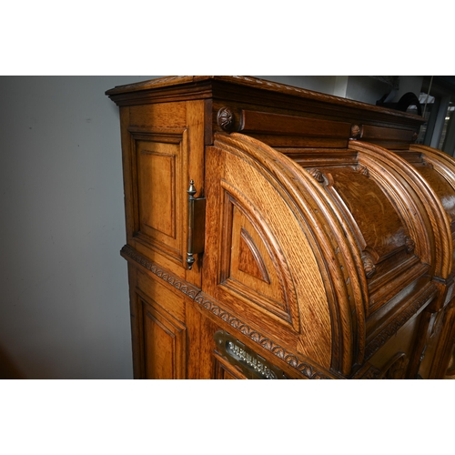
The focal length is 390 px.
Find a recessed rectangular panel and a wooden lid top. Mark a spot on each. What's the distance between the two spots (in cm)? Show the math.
Recessed rectangular panel: pixel (159, 190), depth: about 110.7 cm
Wooden lid top: pixel (239, 81), depth: about 85.5 cm
Difference across the image: about 30.5 cm
Depth difference = 110.7 - 85.5 = 25.2 cm
Distance = sqrt(difference across the image^2 + depth difference^2) = sqrt(30.5^2 + 25.2^2) = 39.6 cm
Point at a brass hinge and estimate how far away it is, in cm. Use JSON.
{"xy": [195, 225], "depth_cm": 96.3}
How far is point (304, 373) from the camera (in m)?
0.814
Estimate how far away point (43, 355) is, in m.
1.297
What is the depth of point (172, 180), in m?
1.047
